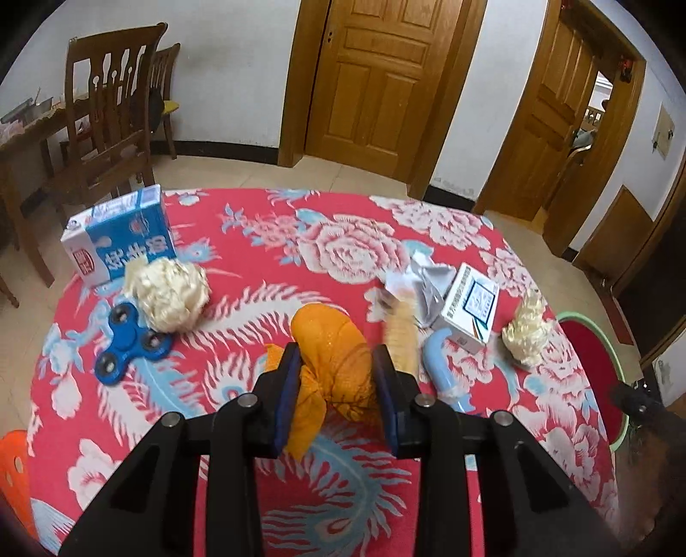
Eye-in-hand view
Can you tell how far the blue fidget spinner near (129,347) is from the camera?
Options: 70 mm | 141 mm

141 mm

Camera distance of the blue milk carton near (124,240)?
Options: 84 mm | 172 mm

172 mm

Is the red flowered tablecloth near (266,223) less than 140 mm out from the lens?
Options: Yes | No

No

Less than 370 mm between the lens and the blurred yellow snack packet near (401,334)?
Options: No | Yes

Yes

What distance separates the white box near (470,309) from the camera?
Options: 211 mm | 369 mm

211 mm

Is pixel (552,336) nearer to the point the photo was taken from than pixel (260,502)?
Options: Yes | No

No

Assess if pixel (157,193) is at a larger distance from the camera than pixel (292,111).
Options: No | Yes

No

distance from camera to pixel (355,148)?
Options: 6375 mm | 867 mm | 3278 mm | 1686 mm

1686 mm

